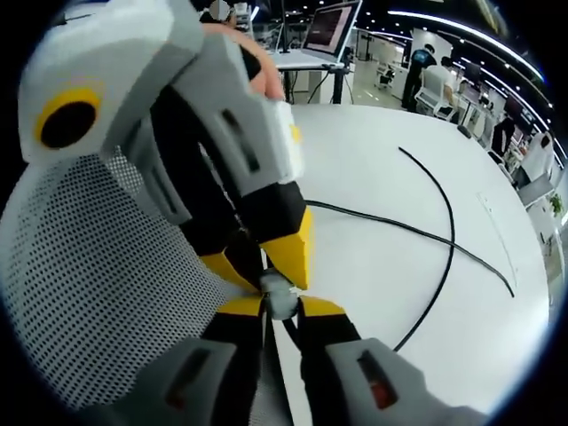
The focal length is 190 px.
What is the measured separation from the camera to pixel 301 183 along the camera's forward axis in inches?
12.18

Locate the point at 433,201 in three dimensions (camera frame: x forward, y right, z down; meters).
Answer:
(0.289, 0.298, -0.028)

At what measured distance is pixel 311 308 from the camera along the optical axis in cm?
9.3

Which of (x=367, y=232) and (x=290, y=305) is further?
(x=367, y=232)

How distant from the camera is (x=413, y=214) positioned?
0.271m

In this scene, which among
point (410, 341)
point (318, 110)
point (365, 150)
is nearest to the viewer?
point (410, 341)

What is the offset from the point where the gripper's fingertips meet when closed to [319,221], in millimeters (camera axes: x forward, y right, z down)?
(139, 44, -54)

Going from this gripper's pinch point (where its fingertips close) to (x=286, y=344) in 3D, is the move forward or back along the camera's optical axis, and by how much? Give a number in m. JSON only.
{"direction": "forward", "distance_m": 0.043}

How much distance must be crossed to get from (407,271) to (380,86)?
5.354 metres

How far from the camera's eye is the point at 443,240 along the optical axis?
0.773 feet

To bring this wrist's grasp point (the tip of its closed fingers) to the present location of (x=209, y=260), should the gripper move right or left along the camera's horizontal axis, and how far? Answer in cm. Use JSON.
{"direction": "left", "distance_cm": 5.1}

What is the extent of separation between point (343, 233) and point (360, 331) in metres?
0.134

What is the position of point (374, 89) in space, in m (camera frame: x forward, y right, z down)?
(3.427, 2.173, -3.086)

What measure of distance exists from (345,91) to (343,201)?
6.862ft

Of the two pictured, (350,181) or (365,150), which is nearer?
(350,181)

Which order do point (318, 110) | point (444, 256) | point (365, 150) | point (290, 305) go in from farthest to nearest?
point (318, 110) → point (365, 150) → point (444, 256) → point (290, 305)

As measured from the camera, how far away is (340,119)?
46.3 cm

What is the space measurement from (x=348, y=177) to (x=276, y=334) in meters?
0.272

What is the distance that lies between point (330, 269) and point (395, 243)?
0.111 meters

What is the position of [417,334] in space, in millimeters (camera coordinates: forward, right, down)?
(160, 172, 154)

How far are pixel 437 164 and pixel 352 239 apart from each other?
0.376 meters

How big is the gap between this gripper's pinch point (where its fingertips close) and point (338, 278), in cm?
11.0

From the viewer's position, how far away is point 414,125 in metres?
0.498

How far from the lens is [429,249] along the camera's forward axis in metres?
0.231

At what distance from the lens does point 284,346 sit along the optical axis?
16.8cm

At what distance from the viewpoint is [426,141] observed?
1.435 ft

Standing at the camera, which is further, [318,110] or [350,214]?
[318,110]
